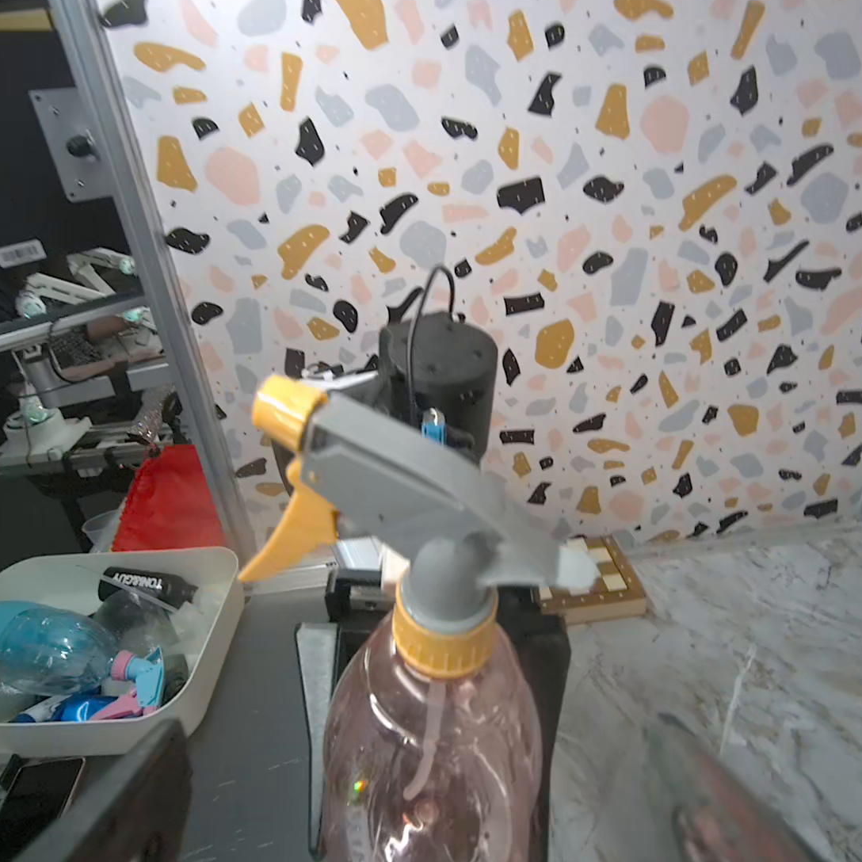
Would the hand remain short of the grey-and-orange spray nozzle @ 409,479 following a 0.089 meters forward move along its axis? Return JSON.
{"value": false}
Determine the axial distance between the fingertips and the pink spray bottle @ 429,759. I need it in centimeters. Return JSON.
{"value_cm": 4}
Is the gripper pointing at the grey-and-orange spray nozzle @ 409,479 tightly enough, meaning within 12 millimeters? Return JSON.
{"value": false}
